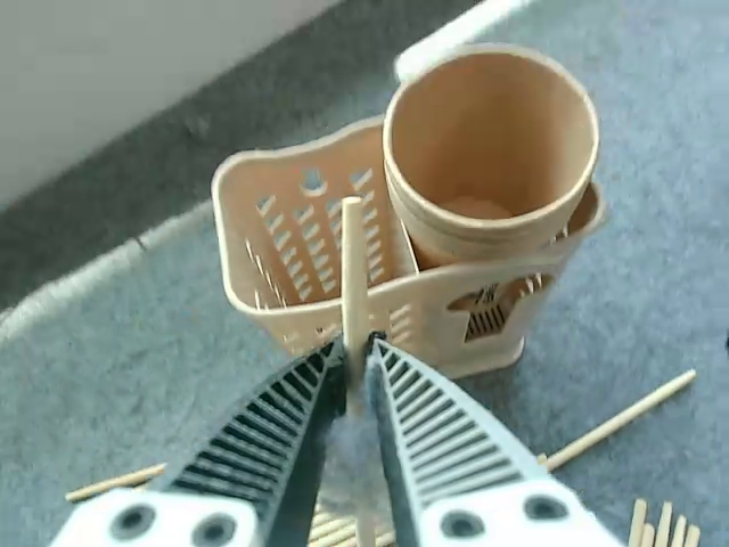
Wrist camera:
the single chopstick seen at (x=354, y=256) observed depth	12.9 cm
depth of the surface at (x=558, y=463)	29.5 cm
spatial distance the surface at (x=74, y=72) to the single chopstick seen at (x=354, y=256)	37.2 cm
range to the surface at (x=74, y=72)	39.2 cm
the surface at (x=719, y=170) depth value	37.2 cm
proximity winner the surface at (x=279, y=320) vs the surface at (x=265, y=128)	the surface at (x=279, y=320)
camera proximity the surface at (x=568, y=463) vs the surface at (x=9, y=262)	the surface at (x=568, y=463)
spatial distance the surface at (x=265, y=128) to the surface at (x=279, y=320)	28.3 cm
